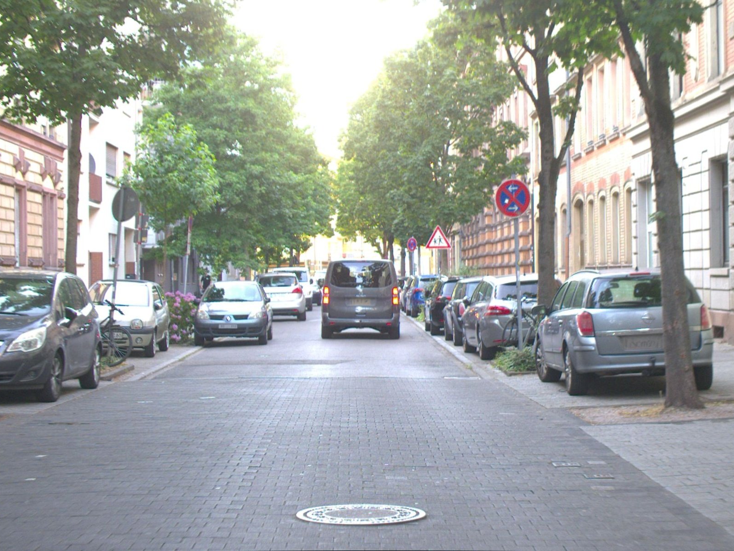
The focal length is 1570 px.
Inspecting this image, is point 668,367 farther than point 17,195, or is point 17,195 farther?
point 17,195

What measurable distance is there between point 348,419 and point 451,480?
434 centimetres

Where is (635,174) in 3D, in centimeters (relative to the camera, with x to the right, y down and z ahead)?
(671, -250, 3919)

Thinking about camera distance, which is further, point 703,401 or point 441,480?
point 703,401

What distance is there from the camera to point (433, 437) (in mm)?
13744

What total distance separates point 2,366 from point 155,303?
44.5ft

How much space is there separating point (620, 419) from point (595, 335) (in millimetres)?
2150

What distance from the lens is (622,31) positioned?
15694 millimetres

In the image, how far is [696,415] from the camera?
15520 mm

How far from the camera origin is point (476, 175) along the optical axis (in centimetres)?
4939

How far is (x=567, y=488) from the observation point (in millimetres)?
10822

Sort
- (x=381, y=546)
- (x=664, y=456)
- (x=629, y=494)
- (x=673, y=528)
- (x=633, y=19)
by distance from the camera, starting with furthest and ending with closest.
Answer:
(x=633, y=19) > (x=664, y=456) > (x=629, y=494) > (x=673, y=528) > (x=381, y=546)

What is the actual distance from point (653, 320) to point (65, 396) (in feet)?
22.7

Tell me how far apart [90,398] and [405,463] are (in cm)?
801

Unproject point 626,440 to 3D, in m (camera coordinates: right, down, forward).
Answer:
(2.26, 1.42, 13.65)

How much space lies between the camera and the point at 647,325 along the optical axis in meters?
17.8

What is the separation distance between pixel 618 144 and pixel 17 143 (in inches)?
616

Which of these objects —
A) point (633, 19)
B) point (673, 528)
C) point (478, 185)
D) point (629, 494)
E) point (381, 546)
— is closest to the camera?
point (381, 546)

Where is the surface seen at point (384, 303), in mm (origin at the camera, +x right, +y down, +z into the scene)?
(407, 641, 36003)

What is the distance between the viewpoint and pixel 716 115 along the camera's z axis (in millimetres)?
30146

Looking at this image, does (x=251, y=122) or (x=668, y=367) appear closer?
(x=668, y=367)

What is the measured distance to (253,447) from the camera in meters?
12.7

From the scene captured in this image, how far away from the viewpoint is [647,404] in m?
17.2
